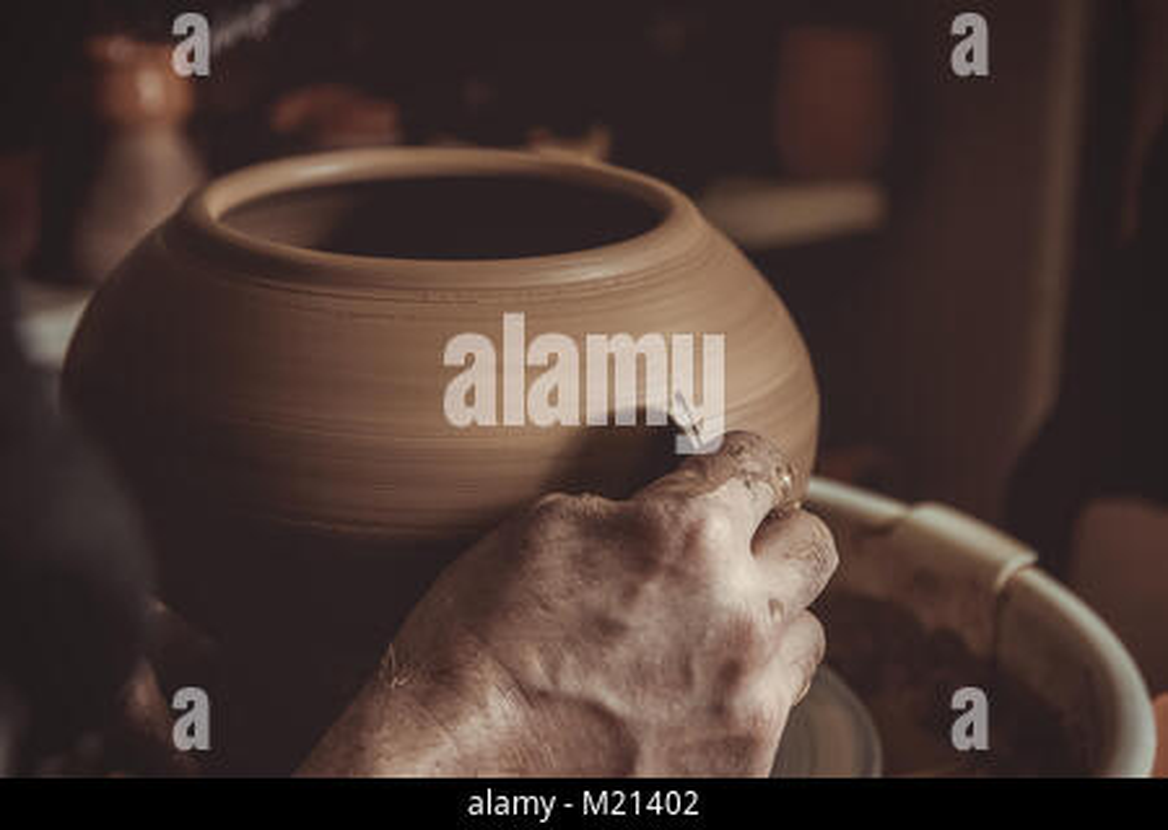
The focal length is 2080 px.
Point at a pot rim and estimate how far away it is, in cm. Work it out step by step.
Position in the image: (429, 273)
Edge pixels: (164, 226), (704, 226)
Span in the image = 704 - 164 = 540 px
Real span: about 21.4 cm
Distance from the camera = focal length * real span / span in the image = 2080 * 21.4 / 540 = 82.4 cm
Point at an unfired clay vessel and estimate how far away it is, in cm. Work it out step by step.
Position in the image: (356, 372)
Edge pixels: (107, 444), (751, 268)
Span in the image = sqrt((751 - 107)^2 + (444 - 268)^2) = 668 px
Real span: about 25.4 cm
Distance from the camera = focal length * real span / span in the image = 2080 * 25.4 / 668 = 79.1 cm
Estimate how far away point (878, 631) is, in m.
1.028
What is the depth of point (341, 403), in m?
0.770
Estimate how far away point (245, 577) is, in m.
0.794
